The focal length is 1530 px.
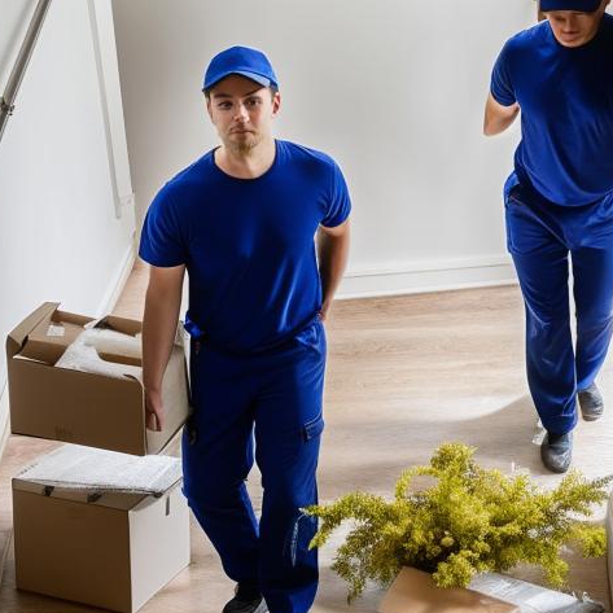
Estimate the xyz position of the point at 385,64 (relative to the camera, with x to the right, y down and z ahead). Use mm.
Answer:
(317, -970, 6140)

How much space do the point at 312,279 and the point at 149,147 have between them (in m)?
2.82

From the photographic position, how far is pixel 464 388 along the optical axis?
525 centimetres

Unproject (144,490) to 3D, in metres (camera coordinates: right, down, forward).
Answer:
(-0.39, 0.45, 3.72)

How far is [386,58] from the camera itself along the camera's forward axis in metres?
6.13

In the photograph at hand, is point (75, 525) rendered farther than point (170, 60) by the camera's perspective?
No

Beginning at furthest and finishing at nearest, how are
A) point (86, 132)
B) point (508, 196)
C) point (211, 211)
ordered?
point (86, 132), point (508, 196), point (211, 211)

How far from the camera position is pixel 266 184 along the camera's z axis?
3.53 metres

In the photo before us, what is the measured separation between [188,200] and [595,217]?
1418 millimetres

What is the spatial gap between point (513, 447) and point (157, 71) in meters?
2.34

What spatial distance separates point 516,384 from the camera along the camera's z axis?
527 centimetres

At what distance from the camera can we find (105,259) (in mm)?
5781

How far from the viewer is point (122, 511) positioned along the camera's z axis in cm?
366

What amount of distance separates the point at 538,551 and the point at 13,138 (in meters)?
1.88

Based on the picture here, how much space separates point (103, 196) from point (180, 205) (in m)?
2.30

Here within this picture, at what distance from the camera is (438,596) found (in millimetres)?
3707

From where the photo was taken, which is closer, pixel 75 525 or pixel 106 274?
pixel 75 525

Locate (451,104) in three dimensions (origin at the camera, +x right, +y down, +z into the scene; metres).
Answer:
(0.59, -0.82, 6.22)

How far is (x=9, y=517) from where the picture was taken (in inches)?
163

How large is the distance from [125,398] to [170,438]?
14cm

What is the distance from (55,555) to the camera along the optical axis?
3.78m

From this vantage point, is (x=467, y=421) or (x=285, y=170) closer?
(x=285, y=170)

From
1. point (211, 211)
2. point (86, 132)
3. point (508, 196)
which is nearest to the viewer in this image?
point (211, 211)
